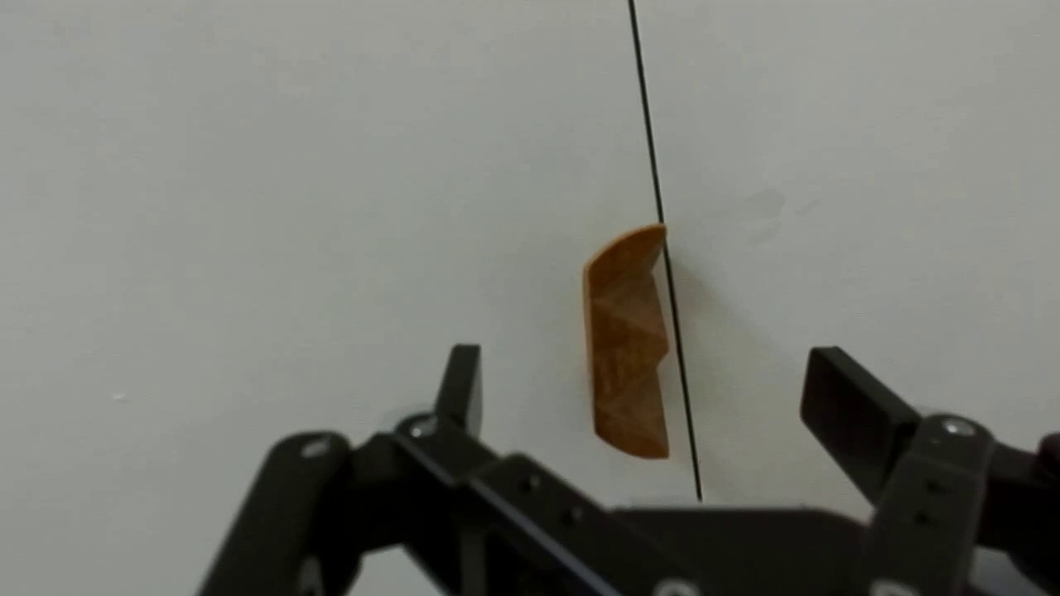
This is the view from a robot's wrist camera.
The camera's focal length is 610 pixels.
**I need the width of the notched brown block at 627,344.**
Maybe 2.4 cm.

**Actual length of the notched brown block at 627,344, please.**
I'd say 6.7 cm.

**Compute the depth of the notched brown block at 627,344 in camera coordinates.**
Its depth is about 18.1 cm.

